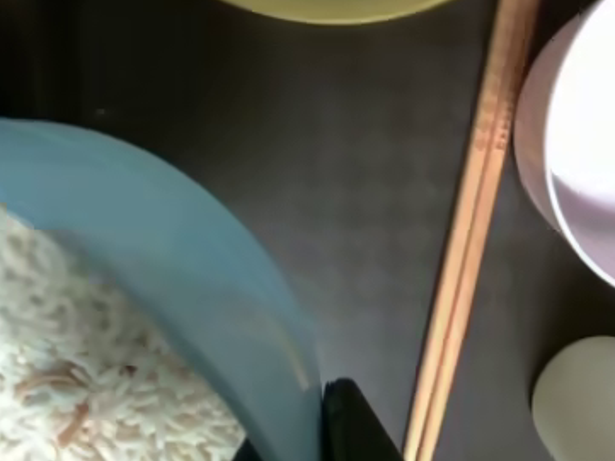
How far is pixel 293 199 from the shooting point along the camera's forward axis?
21.5 cm

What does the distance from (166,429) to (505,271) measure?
167mm

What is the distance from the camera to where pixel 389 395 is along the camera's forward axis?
240 millimetres

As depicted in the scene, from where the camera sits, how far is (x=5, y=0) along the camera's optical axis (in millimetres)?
187

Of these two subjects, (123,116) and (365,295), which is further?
(365,295)

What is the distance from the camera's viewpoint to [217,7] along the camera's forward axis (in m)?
0.195

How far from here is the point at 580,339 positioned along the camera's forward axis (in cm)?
24.4

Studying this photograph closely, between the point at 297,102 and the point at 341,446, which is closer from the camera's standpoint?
the point at 341,446

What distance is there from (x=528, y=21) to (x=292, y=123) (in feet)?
0.321

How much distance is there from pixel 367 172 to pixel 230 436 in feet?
0.425

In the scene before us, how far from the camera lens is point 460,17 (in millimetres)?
206

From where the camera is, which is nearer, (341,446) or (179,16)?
(341,446)

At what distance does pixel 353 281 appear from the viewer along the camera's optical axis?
22.6 centimetres

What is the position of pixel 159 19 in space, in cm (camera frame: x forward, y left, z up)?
(19.4, 5.3, 7.5)

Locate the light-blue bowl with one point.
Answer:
[130, 227]

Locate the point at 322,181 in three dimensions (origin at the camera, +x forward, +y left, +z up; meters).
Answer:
(0.215, -0.006, 0.019)

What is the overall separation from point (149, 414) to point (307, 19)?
137 millimetres

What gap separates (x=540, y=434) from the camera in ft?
0.782
